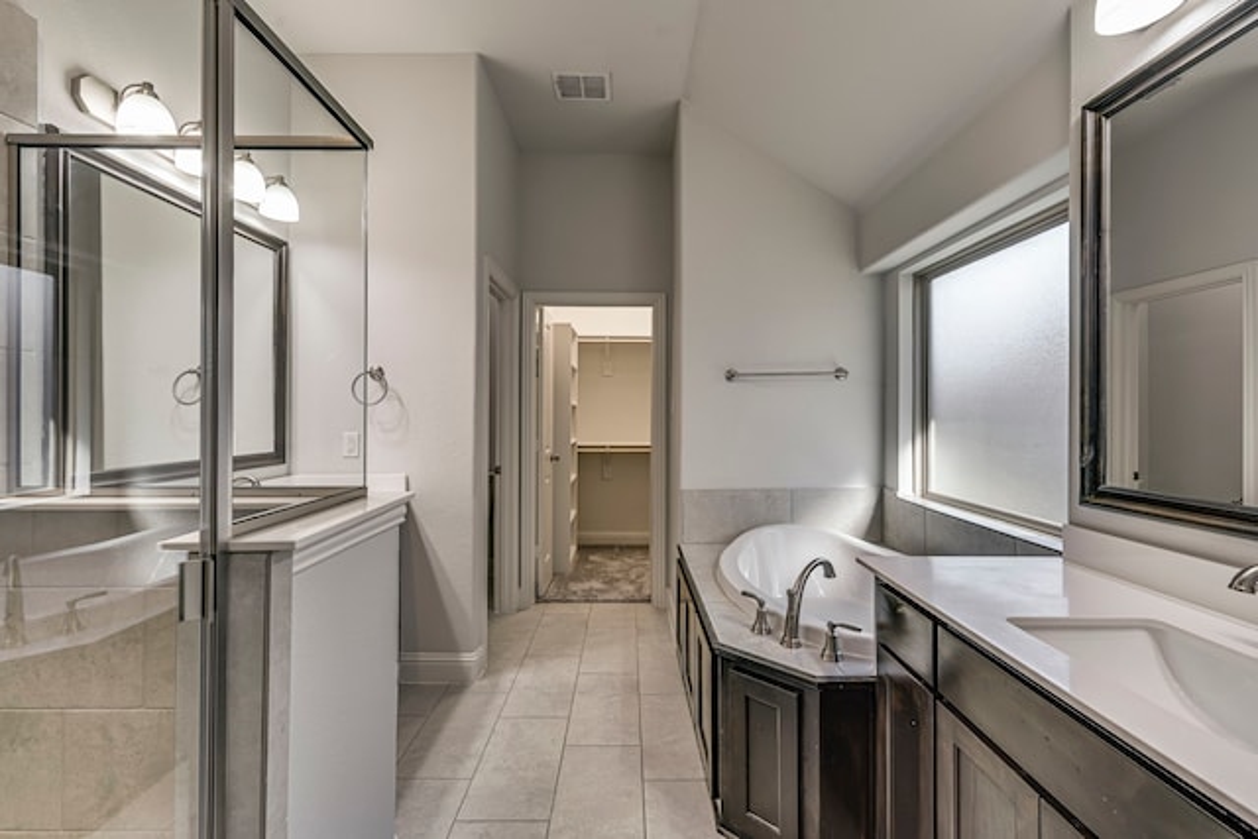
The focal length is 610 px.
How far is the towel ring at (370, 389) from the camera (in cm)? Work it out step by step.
Endpoints: (369, 366), (369, 407)
Real span: about 19.1 cm
Span in the image = 407 - 366 = 41 px
Distance from the camera = focal length * real span / span in the image = 610 * 19.1 / 41 = 284.2 cm
